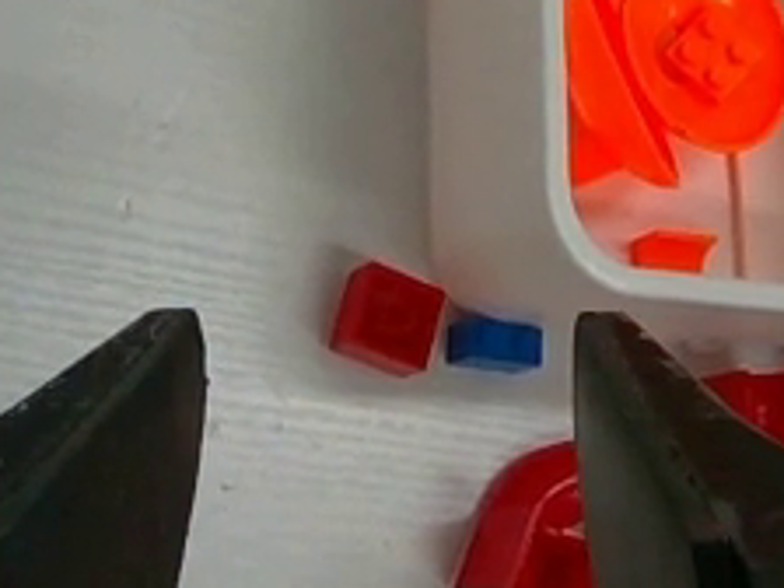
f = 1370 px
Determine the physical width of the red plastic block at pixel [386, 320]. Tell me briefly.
Something like 1.9 centimetres.
